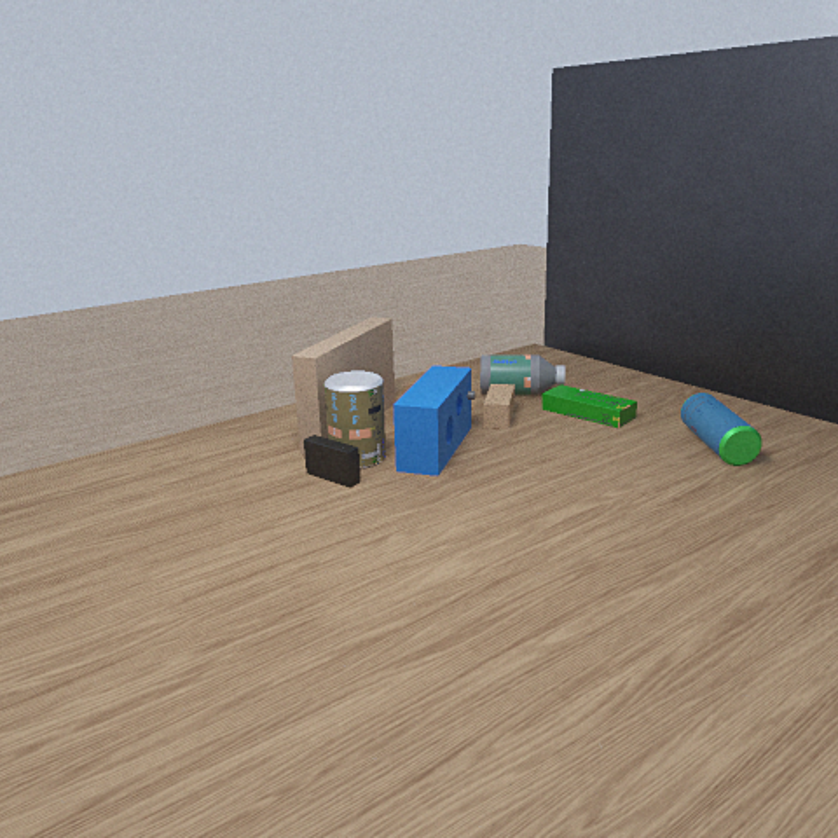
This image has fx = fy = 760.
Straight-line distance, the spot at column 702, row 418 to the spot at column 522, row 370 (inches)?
11.4
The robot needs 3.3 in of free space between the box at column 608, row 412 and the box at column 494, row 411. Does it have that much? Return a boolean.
False
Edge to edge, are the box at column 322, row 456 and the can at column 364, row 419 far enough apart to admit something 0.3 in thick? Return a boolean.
True
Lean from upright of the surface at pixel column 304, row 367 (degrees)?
1
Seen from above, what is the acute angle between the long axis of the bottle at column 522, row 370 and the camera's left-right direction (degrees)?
7
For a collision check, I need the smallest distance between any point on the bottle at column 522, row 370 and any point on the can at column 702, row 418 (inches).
7.8
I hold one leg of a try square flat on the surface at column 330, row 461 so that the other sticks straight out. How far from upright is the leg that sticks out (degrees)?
90
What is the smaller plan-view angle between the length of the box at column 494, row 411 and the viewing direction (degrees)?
12
